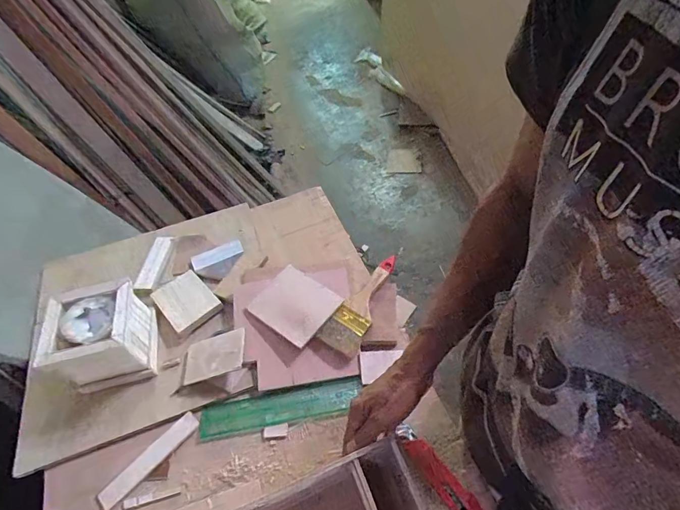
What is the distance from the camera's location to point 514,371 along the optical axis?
0.31 meters

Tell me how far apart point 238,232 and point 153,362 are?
280 millimetres

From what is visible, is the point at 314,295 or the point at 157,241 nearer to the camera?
the point at 314,295

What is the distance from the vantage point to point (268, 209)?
82.4cm

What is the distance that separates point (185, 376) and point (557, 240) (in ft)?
1.78

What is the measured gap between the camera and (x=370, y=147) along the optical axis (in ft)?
7.19

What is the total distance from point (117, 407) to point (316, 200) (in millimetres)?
487

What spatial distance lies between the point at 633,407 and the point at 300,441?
43.7cm

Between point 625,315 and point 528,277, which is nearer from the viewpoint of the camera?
point 625,315

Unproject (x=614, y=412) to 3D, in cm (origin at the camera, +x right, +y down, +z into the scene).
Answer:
(17.0, 9.7, 23.6)

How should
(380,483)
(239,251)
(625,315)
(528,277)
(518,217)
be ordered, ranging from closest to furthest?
(625,315)
(528,277)
(518,217)
(380,483)
(239,251)

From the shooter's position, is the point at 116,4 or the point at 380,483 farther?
the point at 116,4

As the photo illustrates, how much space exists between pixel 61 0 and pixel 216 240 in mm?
1003

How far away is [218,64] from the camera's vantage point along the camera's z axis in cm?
237.8

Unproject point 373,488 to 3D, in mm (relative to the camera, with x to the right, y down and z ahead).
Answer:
(44, 297, 507)

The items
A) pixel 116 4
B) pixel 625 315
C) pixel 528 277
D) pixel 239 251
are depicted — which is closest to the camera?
pixel 625 315

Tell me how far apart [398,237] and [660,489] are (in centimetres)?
158.4

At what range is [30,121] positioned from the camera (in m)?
1.14

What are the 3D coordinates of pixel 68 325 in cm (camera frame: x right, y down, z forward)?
(-38.0, 9.9, 59.2)

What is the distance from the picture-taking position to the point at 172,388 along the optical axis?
2.002 ft

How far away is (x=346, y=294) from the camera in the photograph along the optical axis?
643 mm

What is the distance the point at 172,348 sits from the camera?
0.64m

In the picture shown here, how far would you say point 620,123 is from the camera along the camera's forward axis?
184mm
